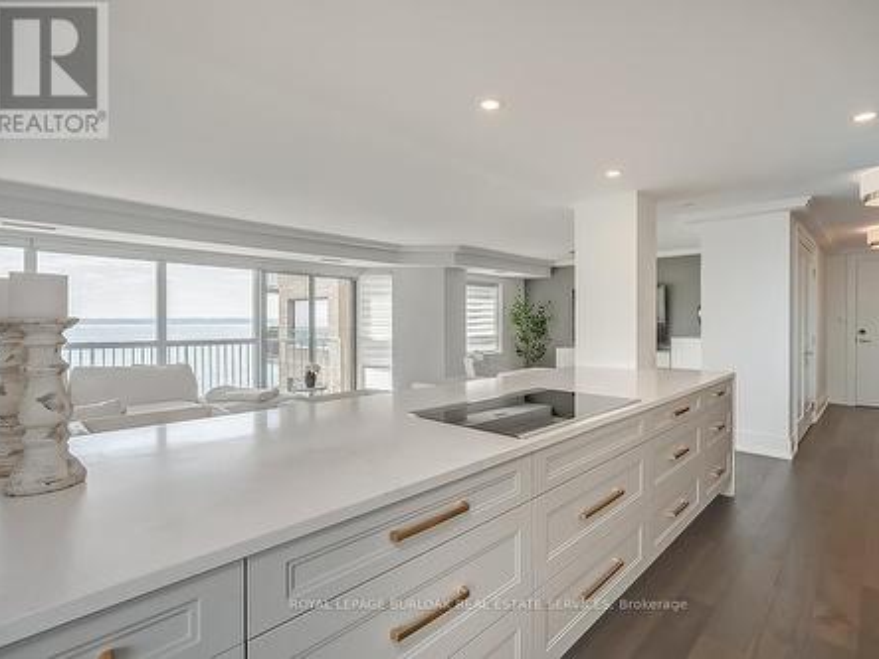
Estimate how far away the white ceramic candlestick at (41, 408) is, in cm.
90.5
